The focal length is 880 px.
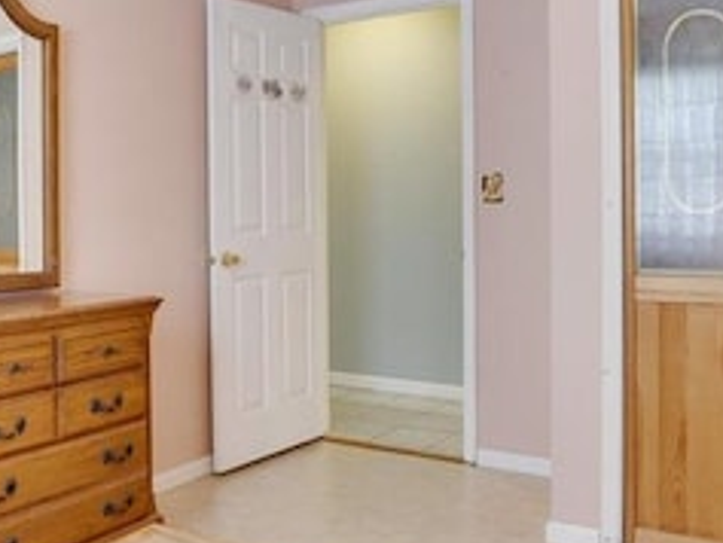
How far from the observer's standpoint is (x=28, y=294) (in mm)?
3086

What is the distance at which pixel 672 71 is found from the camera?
3.07 metres

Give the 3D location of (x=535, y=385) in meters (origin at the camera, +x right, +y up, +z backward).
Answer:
(0.77, -0.51, -4.16)

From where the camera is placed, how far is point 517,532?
3.43m

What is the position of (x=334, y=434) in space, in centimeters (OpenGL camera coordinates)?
(-16, -86, -480)

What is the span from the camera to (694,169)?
10.1 feet

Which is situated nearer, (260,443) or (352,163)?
(260,443)

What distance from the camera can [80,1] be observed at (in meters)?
3.31

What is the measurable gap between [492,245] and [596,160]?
1131mm

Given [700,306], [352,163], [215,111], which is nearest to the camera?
[700,306]

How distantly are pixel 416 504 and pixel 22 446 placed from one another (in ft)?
5.77

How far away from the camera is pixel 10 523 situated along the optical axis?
8.13 feet

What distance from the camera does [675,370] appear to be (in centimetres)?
314

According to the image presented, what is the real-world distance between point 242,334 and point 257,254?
0.38 meters

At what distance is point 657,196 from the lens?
3.14 m

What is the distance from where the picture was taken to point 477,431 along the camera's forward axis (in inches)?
170

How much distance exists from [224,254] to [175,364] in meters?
0.53

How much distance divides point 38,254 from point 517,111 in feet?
7.25

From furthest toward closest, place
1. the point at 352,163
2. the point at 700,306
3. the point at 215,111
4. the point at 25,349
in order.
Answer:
the point at 352,163
the point at 215,111
the point at 700,306
the point at 25,349

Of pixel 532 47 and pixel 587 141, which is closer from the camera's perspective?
pixel 587 141

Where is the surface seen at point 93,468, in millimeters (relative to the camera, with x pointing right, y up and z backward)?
(-850, -613, -2754)

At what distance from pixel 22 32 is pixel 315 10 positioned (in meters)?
1.82

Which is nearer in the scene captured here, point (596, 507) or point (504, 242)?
point (596, 507)
